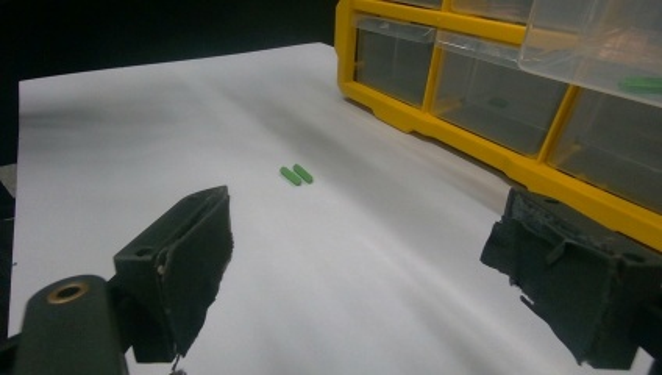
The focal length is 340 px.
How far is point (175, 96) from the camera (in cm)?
44.6
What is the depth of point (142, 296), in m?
0.07
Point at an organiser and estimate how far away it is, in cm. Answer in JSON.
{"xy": [497, 100], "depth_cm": 28.9}
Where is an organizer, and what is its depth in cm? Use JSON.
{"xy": [569, 136], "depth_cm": 25.2}
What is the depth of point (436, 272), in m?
0.21
